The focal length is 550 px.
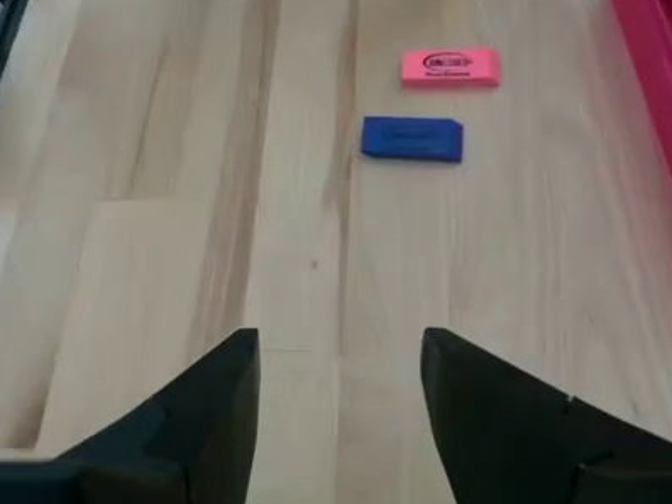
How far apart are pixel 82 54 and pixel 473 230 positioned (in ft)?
0.872

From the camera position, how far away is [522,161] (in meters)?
0.271

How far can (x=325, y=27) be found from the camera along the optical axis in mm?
319

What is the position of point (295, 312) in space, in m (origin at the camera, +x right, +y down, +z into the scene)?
(-0.019, 0.028, 0.254)

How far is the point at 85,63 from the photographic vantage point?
1.100 feet

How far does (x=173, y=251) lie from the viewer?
27.5 cm

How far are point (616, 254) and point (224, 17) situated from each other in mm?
254

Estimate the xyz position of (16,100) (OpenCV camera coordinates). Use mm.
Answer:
(-204, -96, 331)

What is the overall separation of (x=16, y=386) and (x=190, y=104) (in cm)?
17.7

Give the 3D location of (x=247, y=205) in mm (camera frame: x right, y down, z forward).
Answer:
(-46, -24, 279)

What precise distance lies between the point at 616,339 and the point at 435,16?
0.194 meters

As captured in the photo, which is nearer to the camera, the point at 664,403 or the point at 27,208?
the point at 664,403

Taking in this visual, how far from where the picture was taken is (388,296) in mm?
252

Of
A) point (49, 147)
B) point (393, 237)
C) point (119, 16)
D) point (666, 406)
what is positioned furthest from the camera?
point (119, 16)

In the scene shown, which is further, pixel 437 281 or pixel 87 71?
pixel 87 71

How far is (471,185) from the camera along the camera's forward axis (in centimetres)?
26.9

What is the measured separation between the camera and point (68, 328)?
0.869ft

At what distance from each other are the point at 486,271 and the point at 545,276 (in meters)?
0.025

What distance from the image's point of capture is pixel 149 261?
27.4 centimetres

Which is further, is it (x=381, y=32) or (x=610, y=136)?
(x=381, y=32)

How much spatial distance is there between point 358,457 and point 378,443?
0.40 inches

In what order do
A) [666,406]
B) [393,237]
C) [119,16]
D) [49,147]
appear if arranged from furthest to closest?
[119,16]
[49,147]
[393,237]
[666,406]

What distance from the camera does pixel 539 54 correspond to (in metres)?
0.293
